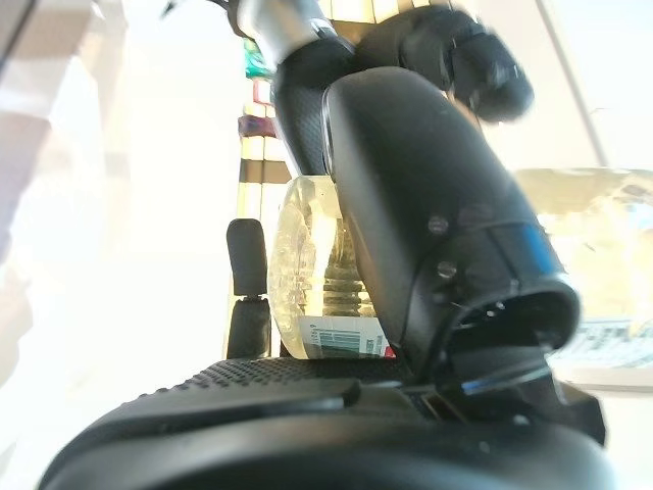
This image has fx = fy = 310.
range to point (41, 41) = 18.0 centimeters.
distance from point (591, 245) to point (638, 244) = 1.3 centimeters.
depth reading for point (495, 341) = 5.2 centimeters.
